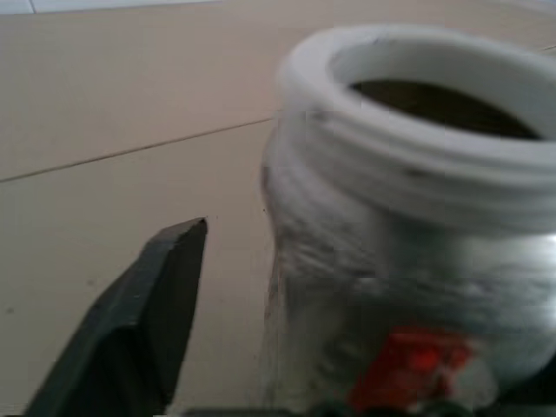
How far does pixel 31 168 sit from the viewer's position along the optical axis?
0.19 meters

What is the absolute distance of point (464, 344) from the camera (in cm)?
6.8

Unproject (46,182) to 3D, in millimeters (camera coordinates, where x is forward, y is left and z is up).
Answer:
(182, 124, 15)

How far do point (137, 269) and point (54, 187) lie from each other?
144mm

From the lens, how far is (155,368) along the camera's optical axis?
0.218ft

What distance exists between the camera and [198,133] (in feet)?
0.71

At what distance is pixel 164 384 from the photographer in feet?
0.23

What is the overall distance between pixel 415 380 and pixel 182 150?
0.581 feet

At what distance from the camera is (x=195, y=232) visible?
0.285 feet

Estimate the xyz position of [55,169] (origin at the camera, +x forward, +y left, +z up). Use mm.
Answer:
(190, 125, 22)

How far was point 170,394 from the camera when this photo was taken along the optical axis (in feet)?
0.24

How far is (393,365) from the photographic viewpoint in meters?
0.07

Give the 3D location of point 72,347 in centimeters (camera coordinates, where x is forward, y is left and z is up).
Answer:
(5.8, 3.6, -2.4)

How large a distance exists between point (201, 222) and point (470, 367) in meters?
0.07

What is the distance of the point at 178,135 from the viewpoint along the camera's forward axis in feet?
0.71

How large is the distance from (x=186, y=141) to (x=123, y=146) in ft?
0.12
